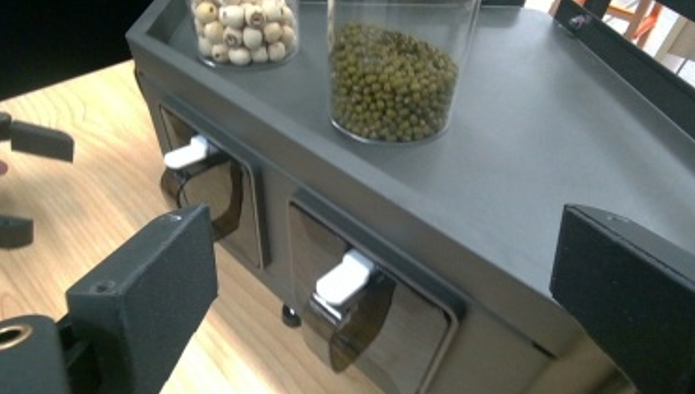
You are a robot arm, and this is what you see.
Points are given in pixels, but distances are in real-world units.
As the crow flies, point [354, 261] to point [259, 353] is 12.0 centimeters.
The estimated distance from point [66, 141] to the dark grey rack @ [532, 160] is 32.3 centimeters.
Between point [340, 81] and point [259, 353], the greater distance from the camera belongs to point [259, 353].
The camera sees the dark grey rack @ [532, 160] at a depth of 19.7 centimeters.
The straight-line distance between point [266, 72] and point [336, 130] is 7.4 centimeters.
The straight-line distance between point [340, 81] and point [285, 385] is 16.6 centimeters.
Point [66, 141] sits 30.7 centimeters from the camera.
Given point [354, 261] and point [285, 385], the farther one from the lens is point [285, 385].
